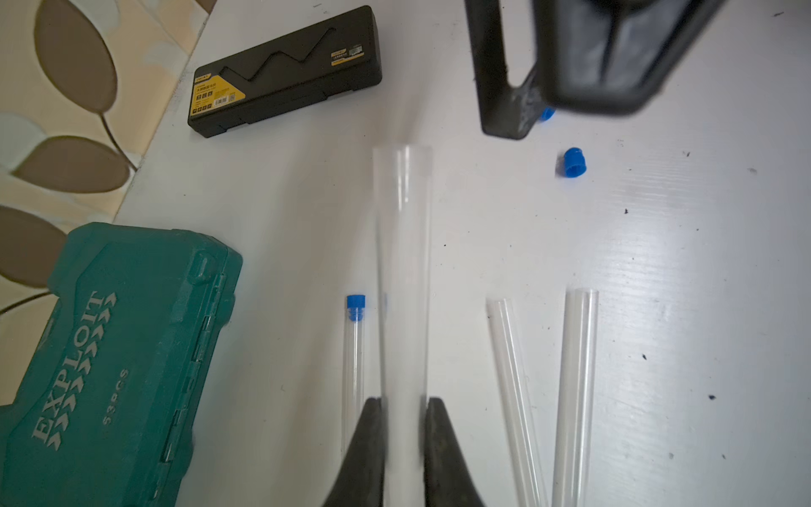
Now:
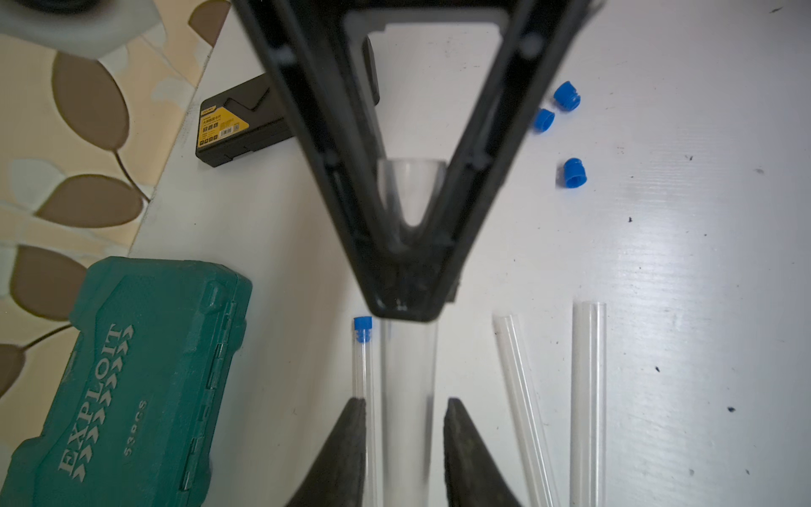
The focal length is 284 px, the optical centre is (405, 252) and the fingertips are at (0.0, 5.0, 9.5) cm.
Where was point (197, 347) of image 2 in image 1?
[183, 318]
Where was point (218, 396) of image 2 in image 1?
[204, 369]
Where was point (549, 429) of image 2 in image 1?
[537, 411]
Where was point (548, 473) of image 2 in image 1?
[534, 453]
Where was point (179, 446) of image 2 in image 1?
[161, 417]
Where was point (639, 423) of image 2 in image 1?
[624, 408]
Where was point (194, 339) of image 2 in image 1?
[181, 309]
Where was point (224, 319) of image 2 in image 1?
[212, 291]
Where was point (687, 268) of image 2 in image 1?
[678, 260]
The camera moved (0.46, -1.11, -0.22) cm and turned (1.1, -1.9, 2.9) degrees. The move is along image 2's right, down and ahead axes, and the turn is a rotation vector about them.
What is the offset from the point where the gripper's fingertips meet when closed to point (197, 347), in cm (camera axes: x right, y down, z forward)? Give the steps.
In image 1: (183, 318)
Lens distortion: small, but non-square pixels can throw off triangulation
Depth: about 24.3 cm
Right of the camera: about -17.9 cm
Down from the camera: about 7.6 cm
From the fingertips = (right, down, depth) - fingertips = (-17.9, 7.6, 24.3) - (0.0, 5.0, 9.5) = (-17.9, 2.6, 14.8) cm
Would closing now pinch that exact spot? no
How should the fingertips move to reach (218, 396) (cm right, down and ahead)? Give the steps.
In image 1: (204, 369)
Lens distortion: small, but non-square pixels can throw off triangulation
Depth: about 26.5 cm
Right of the camera: about -17.5 cm
Down from the camera: about 12.6 cm
From the fingertips = (right, down, depth) - fingertips = (-17.5, 12.6, 26.5) - (0.0, 5.0, 9.5) = (-17.5, 7.6, 17.0) cm
Would closing now pinch that exact spot? no
